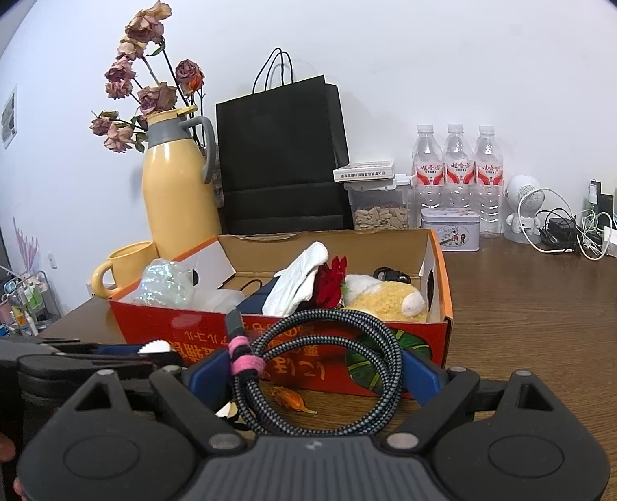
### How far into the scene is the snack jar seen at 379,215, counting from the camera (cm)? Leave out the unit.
51.4

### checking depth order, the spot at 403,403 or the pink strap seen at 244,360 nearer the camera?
pink strap seen at 244,360

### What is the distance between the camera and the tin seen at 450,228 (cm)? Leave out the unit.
47.3

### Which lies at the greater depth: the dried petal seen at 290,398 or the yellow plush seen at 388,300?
yellow plush

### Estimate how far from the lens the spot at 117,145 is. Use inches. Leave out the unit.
21.0

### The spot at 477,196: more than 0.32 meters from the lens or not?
yes

